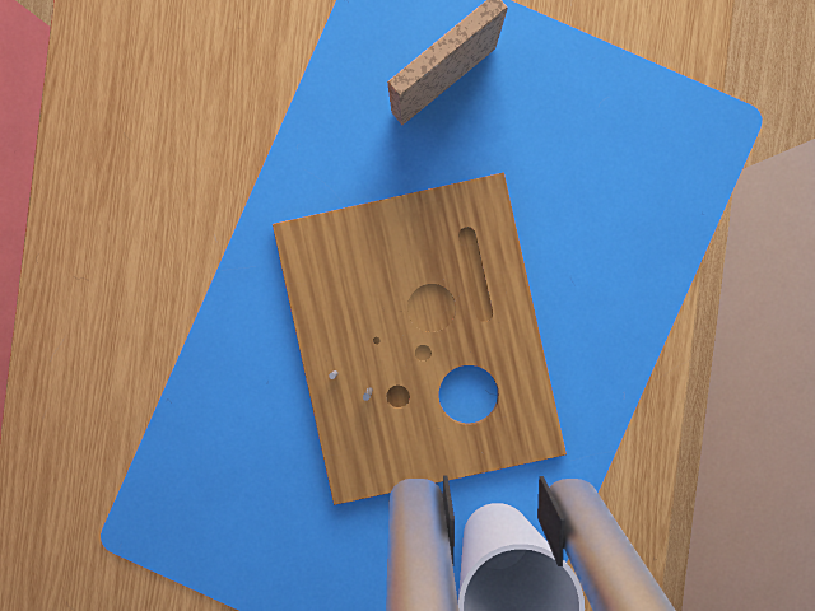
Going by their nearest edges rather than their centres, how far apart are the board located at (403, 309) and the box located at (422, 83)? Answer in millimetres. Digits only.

52

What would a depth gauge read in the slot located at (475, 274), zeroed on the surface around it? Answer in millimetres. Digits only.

4

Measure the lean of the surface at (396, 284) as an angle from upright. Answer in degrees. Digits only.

90

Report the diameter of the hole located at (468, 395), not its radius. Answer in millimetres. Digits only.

44

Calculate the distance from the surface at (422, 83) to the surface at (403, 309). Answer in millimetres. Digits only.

159

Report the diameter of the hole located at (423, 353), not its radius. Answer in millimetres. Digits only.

12

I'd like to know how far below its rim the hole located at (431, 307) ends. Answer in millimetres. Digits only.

3

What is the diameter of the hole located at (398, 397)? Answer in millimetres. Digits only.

17

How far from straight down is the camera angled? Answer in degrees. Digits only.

1

